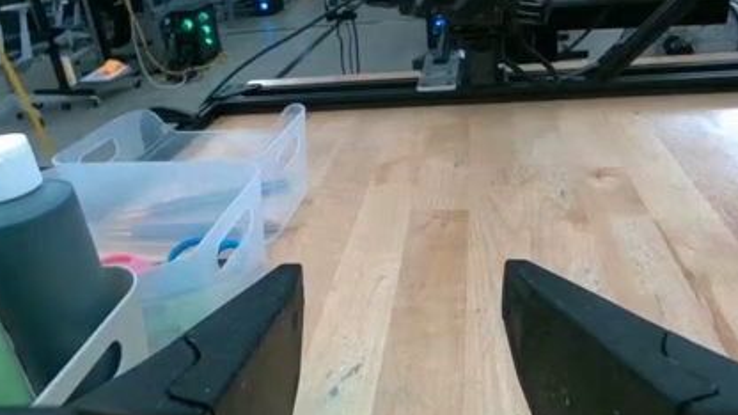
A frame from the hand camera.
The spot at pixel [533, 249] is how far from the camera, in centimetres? 43.1 centimetres
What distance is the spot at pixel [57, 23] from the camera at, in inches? 156.0 inches
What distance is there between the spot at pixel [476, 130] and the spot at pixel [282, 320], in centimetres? 58.9 centimetres
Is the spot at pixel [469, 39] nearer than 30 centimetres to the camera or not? no
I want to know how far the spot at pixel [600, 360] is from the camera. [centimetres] 7.4 centimetres
